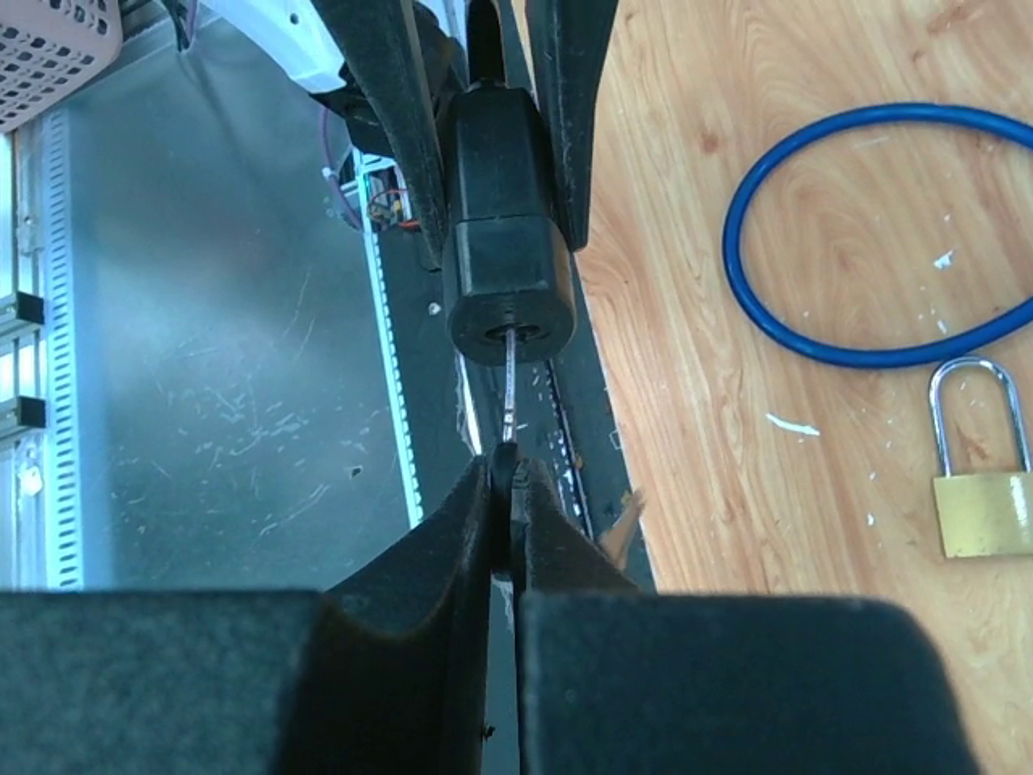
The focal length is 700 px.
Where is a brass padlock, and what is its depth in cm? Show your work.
Location: (998, 515)
Edges: (973, 357), (1004, 555)
Apparent size = sqrt((1004 - 973)^2 + (555 - 357)^2) = 200 px
Physical size ≈ 11.4 cm
Depth = focal length * physical size / apparent size = 700 * 11.4 / 200 = 39.9 cm
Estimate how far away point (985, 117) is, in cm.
42.4
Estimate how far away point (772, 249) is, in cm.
46.6
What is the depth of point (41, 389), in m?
0.682
